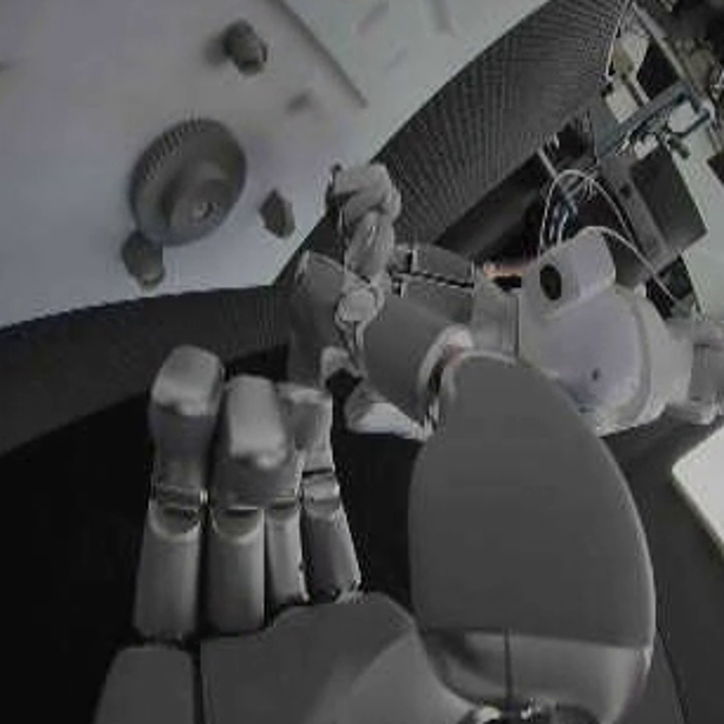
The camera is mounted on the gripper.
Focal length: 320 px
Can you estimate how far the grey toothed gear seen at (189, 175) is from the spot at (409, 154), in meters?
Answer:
Roughly 0.225 meters.
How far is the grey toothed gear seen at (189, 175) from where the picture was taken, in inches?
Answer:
Roughly 4.9 inches.
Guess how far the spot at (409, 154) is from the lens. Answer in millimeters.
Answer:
Roughly 288 millimeters.
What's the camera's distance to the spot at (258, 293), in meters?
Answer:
Roughly 0.321 meters.
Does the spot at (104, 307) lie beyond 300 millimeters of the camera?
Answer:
Nope.
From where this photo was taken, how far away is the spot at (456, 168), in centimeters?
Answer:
Roughly 38.9 centimeters.
